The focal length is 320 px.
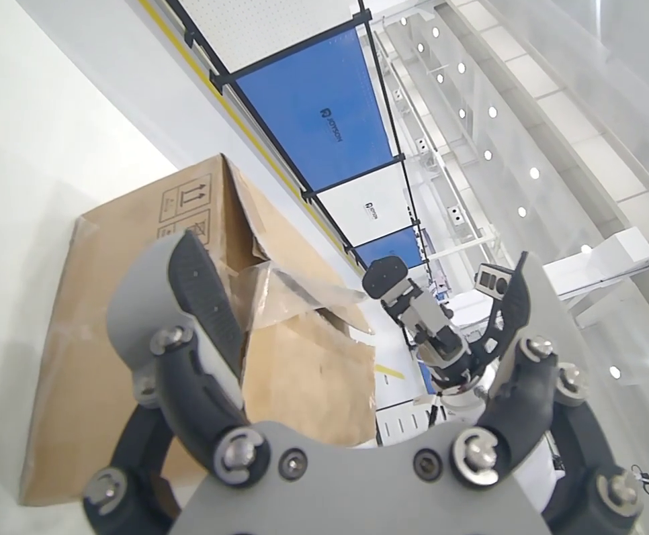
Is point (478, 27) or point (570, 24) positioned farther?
point (478, 27)

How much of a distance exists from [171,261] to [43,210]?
29.7cm

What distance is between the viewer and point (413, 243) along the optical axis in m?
4.57

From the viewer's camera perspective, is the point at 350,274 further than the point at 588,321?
No

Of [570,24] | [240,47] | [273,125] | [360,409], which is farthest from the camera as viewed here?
[570,24]

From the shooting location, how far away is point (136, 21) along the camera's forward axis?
154.4 cm

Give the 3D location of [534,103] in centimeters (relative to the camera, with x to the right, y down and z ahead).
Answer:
(483.4, -378.6, 655.0)

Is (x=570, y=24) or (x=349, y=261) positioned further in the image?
(x=570, y=24)

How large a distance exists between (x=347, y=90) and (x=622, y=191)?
6.59 m

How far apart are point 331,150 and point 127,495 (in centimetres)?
305.3

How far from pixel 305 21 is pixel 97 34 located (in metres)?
1.21

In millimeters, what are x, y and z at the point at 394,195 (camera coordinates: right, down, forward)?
(807, -823, 3579)

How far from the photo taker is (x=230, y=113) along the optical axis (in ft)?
7.51

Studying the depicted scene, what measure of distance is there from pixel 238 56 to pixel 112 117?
2.10m

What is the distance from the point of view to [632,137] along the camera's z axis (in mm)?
5511

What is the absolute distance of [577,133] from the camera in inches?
238.64

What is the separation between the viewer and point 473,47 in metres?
7.49

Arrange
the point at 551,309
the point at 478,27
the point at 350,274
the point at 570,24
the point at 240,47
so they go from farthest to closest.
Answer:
the point at 478,27 → the point at 570,24 → the point at 350,274 → the point at 240,47 → the point at 551,309

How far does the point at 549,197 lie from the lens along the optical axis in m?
7.03

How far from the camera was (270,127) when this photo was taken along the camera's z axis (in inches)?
102.42

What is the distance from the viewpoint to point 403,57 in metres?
8.44

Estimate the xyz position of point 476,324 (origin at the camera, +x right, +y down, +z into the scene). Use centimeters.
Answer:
(310.2, 118.8, 638.8)

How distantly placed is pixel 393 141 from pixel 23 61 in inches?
115.91
